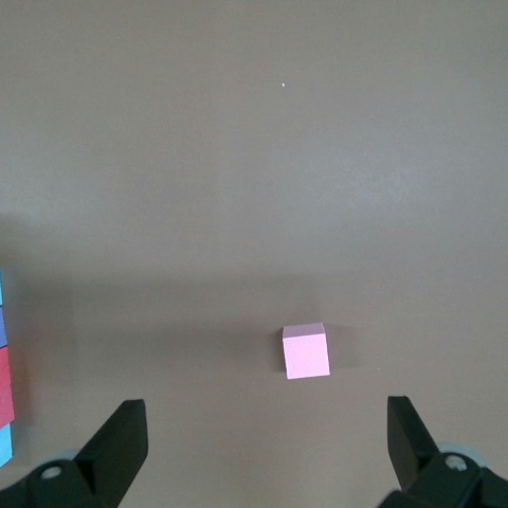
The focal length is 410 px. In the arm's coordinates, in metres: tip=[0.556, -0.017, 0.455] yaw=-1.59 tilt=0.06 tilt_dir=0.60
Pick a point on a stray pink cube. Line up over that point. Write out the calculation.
Stray pink cube: pixel (305, 341)
Where the gripper would land: (295, 274)
Offset right in the image ≈ 0.015 m
Offset up in the image ≈ -0.088 m
Image right, in the arm's axes = (cos(yaw), sin(yaw)) = (cos(-1.59), sin(-1.59)) = (-0.019, -1.000)
Image up, in the arm's axes = (-sin(yaw), cos(yaw)) = (1.000, -0.019)
Move = offset right × image right + offset up × image up = 0.015 × (-0.019, -1.000) + (-0.088) × (1.000, -0.019) = (-0.088, -0.013) m
Goal = tip + move = (0.556, -0.017) + (-0.088, -0.013) = (0.468, -0.030) m
Length of the move = √((-0.088)² + (-0.013)²) = 0.089 m
Lined up before the move (within 0.02 m)? 0.089 ≥ 0.02, so no
